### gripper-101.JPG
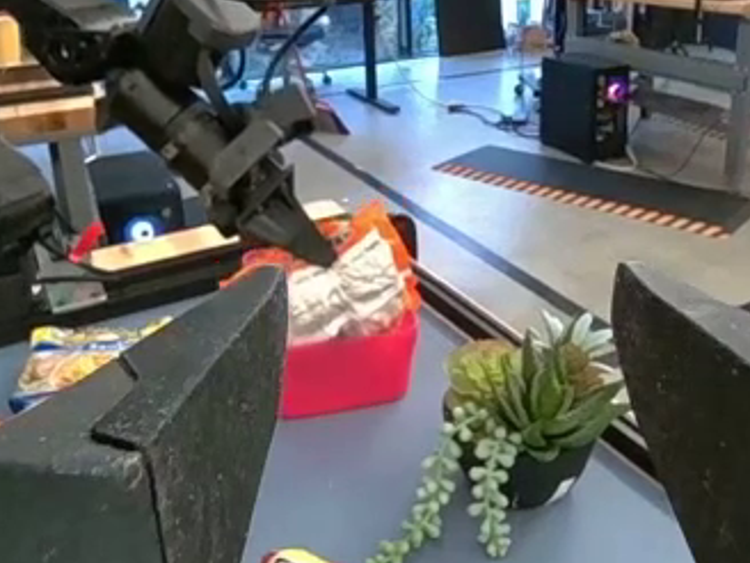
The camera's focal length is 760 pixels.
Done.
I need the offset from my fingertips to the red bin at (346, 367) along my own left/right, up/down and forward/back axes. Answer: left 41 mm / down 254 mm / forward 350 mm
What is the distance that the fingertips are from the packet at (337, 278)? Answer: about 414 mm
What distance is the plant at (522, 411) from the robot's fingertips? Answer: about 342 mm
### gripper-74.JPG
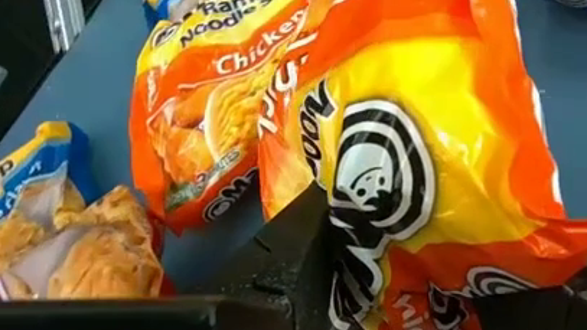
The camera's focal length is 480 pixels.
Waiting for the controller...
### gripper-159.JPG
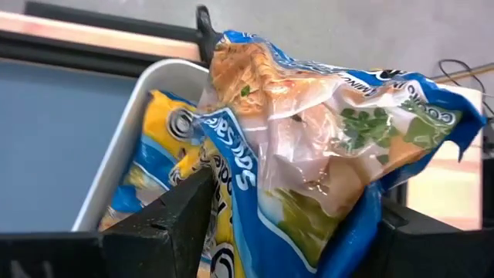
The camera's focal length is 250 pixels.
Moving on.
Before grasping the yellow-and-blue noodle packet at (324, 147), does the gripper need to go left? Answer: no
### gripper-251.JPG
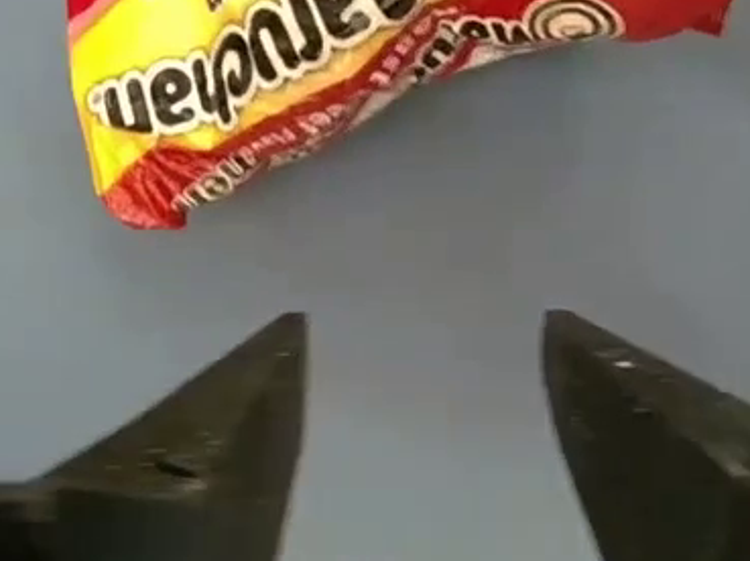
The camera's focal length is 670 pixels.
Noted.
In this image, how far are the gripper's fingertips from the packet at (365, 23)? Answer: about 54 mm
